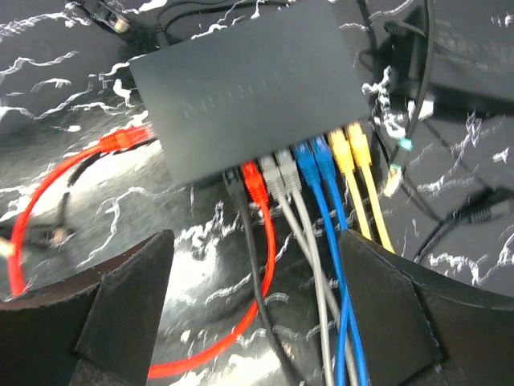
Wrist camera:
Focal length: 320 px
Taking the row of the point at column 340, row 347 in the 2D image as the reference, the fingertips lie above it.
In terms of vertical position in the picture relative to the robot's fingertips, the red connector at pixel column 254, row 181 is further up.
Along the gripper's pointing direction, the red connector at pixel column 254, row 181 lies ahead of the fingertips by 3.3 inches.
